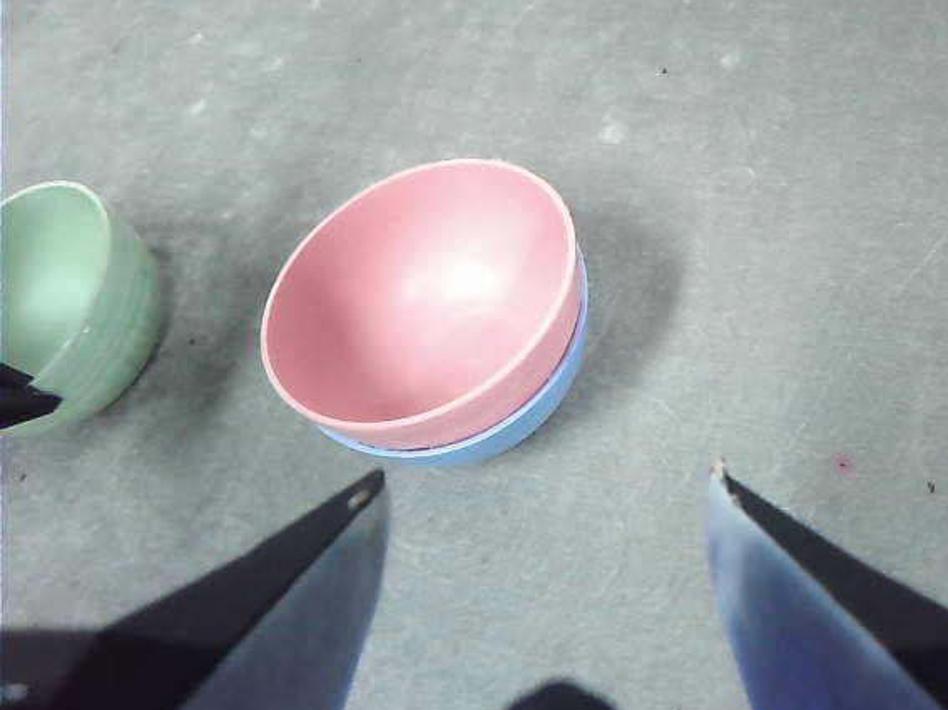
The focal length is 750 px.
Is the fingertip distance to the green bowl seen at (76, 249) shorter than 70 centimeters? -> yes
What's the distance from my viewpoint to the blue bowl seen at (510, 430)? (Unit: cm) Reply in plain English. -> The camera sees the blue bowl seen at (510, 430) at a depth of 31.7 centimeters.
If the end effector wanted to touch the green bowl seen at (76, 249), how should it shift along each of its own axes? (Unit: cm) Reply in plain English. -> Measured from the fingertips in the gripper frame, the green bowl seen at (76, 249) lies 28.4 centimeters to the left, 4.0 centimeters down and 33.3 centimeters forward.
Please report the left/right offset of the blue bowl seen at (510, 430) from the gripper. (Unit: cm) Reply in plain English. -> To line the gripper up with the blue bowl seen at (510, 430), it needs to move 1.5 centimeters to the left.
